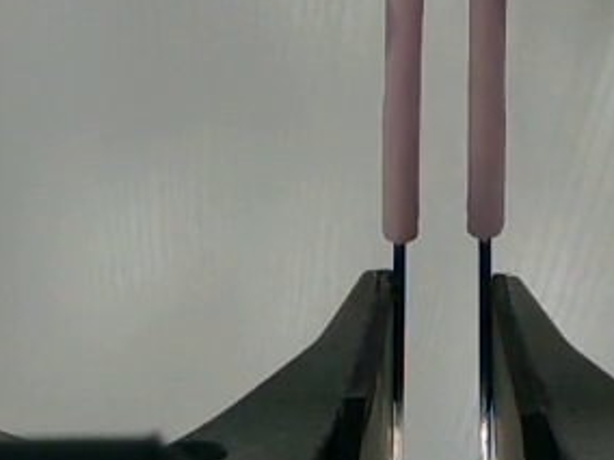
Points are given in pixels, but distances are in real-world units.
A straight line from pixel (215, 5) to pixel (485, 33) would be 13.8 cm long.
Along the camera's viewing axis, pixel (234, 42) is 25.1 cm out.
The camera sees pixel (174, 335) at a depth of 37.1 cm.
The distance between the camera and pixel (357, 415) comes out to 8.5 cm.
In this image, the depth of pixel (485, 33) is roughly 12.2 cm.
